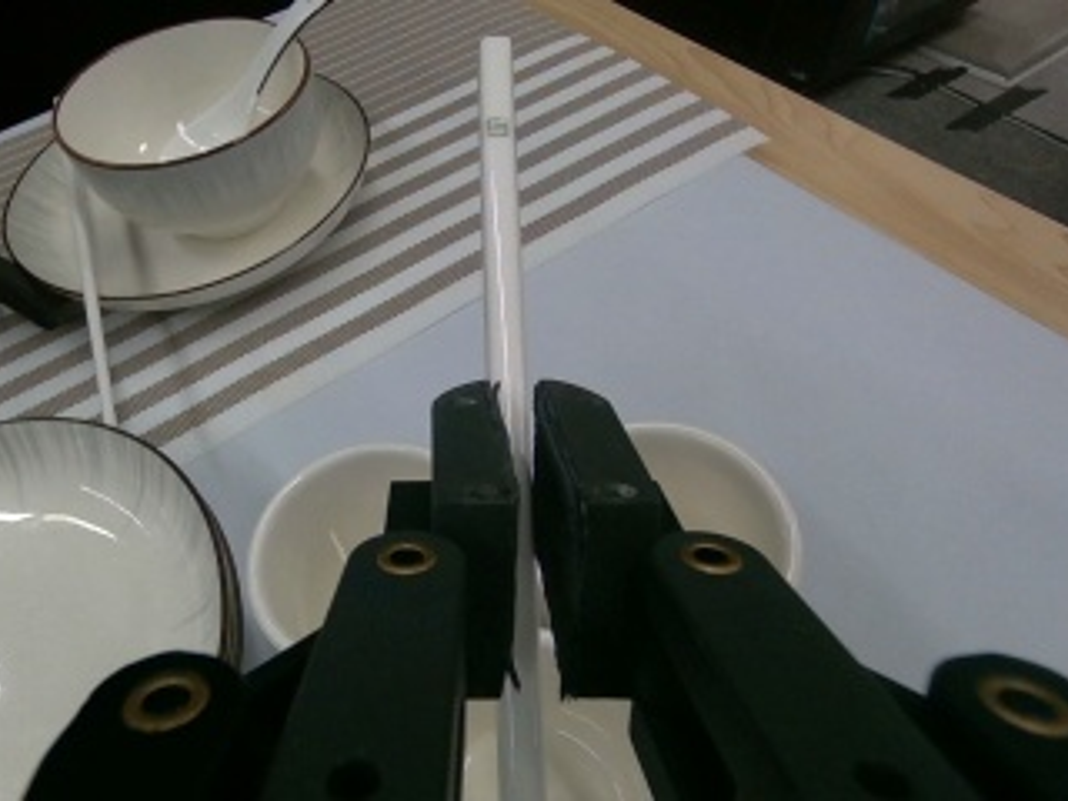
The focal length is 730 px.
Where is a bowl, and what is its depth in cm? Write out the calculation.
Location: (322, 515)
Opposite edges: (254, 618), (383, 444)
Apparent span = √((383 − 254)² + (618 − 444)²) = 217 px
Real span ≈ 5.4 cm
Depth = focal length × real span / apparent span = 730 × 5.4 / 217 = 18.2 cm
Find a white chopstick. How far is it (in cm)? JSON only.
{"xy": [522, 759], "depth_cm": 8.5}
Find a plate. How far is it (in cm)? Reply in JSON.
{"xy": [11, 562], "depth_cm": 25.5}
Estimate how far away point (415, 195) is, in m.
0.37
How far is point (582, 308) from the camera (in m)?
0.31
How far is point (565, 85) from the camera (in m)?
0.41
